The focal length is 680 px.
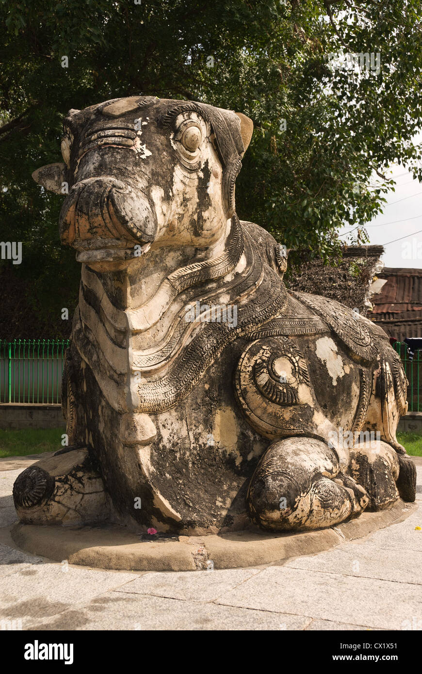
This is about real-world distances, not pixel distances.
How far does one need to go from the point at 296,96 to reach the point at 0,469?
7540 millimetres

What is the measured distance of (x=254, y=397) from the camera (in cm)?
399

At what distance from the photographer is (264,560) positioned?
355 cm

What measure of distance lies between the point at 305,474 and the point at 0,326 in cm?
1499

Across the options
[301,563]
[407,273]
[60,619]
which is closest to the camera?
[60,619]

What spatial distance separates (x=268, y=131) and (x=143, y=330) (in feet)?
25.9

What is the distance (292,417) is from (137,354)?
99cm

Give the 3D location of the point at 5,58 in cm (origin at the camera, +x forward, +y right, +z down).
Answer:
(1114, -335, -452)

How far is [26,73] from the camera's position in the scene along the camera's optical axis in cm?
1180

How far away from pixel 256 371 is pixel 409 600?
150 centimetres

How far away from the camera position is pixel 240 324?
4094 millimetres

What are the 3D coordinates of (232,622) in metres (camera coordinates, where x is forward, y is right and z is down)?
(2.73, 0.08, 1.14)

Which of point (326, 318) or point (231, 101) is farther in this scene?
point (231, 101)

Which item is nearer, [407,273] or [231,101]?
[231,101]

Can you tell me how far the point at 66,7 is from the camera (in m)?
8.78

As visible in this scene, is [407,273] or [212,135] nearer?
[212,135]

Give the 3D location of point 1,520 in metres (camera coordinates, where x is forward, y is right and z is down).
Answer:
(4.68, -1.43, 1.25)

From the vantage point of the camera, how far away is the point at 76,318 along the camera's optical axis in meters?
4.44

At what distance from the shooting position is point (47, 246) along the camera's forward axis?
44.2 feet

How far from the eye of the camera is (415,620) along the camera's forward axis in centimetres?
278

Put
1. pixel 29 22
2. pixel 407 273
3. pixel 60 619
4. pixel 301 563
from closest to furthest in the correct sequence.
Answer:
pixel 60 619 → pixel 301 563 → pixel 29 22 → pixel 407 273

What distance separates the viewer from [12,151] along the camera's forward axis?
1173 centimetres

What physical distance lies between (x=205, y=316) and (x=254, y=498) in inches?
42.7
